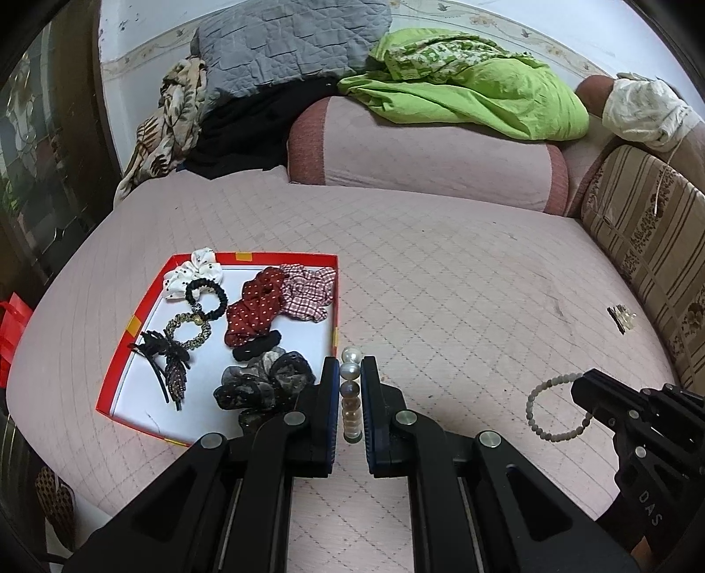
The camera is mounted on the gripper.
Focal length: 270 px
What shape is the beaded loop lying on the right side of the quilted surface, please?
It is roughly round, like a ring.
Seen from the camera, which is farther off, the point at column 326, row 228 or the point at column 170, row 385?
the point at column 326, row 228
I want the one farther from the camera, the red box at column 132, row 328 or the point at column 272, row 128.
the point at column 272, row 128
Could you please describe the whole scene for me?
A gripper is holding a string of beads above a padded, quilted surface. To the left is a shallow box containing scrunchies and other hair ties, and to the right are another beaded loop and a few small metallic items. Cushions and piles of fabric line the back.
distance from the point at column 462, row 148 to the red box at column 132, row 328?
74.1 cm
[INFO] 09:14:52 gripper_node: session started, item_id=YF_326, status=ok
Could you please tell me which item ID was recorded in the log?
The recorded item ID is YF_326.
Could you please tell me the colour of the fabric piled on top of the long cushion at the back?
Bright green
